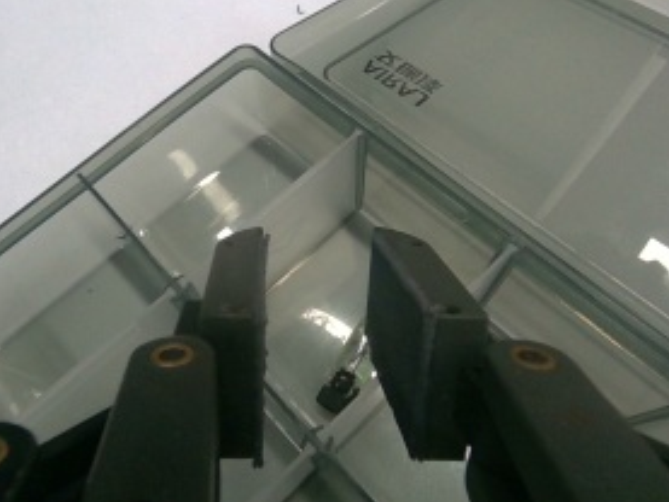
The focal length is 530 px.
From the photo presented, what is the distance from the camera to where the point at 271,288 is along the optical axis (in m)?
0.165

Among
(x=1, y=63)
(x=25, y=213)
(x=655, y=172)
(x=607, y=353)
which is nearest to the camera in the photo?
(x=25, y=213)

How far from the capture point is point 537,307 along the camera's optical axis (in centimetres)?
16.1

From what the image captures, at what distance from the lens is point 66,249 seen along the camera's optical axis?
5.93 inches

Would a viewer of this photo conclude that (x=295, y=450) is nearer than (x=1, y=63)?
Yes

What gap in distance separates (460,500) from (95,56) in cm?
21.1

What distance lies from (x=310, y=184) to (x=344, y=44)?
0.293 feet

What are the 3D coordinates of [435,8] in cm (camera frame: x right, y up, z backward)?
(4.0, 9.7, -21.4)

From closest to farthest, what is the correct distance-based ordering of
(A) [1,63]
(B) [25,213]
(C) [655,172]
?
(B) [25,213]
(C) [655,172]
(A) [1,63]

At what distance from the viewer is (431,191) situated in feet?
0.482

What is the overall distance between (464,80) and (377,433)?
0.129m

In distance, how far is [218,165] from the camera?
185 mm

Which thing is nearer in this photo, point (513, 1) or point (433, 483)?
point (433, 483)

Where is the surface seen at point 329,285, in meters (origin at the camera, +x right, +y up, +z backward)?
(-0.002, -0.011, -0.166)

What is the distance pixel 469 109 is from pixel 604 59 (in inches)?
2.14

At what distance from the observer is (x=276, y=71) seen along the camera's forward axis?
0.527 feet

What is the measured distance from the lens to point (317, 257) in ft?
0.557

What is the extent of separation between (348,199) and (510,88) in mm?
79

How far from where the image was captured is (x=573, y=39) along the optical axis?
8.16 inches

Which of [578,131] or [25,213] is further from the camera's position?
[578,131]

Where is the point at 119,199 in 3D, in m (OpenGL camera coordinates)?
(-0.065, 0.016, -0.152)

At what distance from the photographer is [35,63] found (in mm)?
211
